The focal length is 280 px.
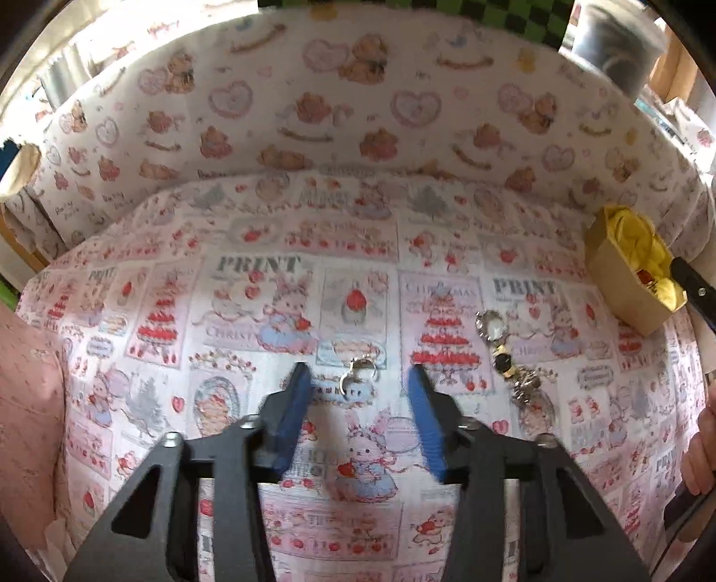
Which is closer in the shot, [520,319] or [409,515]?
[409,515]

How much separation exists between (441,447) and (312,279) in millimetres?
114

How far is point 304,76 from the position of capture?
133 millimetres

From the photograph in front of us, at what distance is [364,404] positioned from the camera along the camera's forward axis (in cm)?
12.4

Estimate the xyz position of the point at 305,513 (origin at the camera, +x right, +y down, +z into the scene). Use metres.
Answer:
(-0.023, 0.098, 0.097)

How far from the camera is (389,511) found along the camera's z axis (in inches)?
3.84

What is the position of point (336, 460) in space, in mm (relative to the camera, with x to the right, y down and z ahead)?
(-9, 73, 110)

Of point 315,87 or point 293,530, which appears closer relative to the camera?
point 293,530

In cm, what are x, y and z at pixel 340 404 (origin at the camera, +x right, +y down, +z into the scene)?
(-0.8, 5.0, 12.4)

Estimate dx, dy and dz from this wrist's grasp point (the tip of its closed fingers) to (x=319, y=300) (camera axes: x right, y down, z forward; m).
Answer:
(-0.020, -0.034, 0.019)

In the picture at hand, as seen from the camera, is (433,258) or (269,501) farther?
(433,258)

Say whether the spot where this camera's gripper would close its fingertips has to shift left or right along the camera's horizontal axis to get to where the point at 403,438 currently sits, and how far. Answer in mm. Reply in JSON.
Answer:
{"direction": "right", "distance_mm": 22}

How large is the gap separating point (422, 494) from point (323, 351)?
0.09 metres

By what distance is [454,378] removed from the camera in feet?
0.44

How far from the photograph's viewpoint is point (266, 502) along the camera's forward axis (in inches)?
3.86

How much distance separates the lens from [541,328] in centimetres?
14.7

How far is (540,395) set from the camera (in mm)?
128

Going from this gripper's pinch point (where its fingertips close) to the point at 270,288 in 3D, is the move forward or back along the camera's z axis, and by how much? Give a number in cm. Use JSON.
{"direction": "forward", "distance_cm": 2.0}

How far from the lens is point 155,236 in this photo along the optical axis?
178 mm

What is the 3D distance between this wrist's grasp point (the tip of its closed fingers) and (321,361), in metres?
0.02

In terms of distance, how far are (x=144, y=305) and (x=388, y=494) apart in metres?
0.19

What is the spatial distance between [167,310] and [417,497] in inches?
6.98

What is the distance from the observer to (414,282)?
6.27 inches

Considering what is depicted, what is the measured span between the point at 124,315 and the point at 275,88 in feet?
0.62

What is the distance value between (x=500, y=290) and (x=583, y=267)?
105 millimetres
